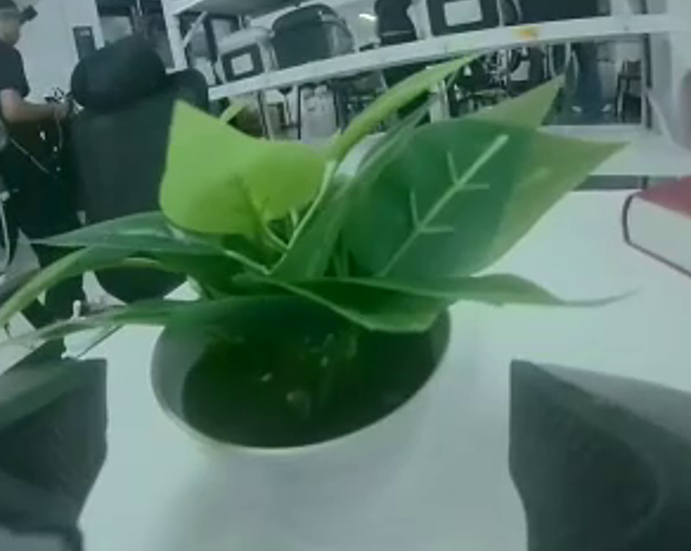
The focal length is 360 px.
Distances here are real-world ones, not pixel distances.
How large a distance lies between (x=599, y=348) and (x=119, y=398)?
12.74 inches

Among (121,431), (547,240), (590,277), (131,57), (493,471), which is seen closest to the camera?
(493,471)

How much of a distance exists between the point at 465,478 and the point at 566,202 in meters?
0.367

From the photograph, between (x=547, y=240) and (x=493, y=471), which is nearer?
(x=493, y=471)

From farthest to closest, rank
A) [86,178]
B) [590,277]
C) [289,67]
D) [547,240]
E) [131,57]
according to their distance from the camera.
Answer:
[289,67]
[86,178]
[131,57]
[547,240]
[590,277]

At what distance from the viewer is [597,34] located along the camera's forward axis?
74.9cm

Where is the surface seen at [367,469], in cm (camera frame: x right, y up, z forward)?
(1.3, -9.7, 17.6)

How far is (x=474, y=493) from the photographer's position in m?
0.157

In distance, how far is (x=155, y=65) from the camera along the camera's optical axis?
0.578 meters

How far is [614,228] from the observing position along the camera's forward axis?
0.328 metres

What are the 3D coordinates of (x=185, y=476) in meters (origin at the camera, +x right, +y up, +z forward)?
(-0.082, -0.113, 0.178)

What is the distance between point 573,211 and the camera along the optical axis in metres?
0.377

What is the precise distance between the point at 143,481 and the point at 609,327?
30.0 cm

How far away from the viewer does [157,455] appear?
0.189m

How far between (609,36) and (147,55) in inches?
47.37

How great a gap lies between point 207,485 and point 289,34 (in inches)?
57.54

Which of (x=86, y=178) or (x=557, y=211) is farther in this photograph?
(x=86, y=178)

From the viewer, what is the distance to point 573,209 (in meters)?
0.382

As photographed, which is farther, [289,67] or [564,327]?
[289,67]

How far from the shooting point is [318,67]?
1103 millimetres

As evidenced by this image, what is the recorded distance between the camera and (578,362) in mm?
207

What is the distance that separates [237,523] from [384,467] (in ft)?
0.245

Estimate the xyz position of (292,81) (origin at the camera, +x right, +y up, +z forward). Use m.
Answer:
(-0.187, 0.709, 1.168)
